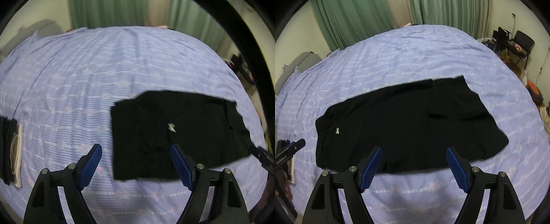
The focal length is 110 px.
Give me the depth of the pants at (404, 120).
Answer: 0.24 meters
Depth reading at the point at (370, 144)?
Answer: 0.21 meters
camera to the point at (368, 80) distance pls
Answer: 0.37 meters
Estimate the distance between the camera and the point at (353, 139).
Answer: 0.21 meters
Which of the point at (338, 64) or the point at (482, 119) is the shorter distance from the camera?
Answer: the point at (482, 119)
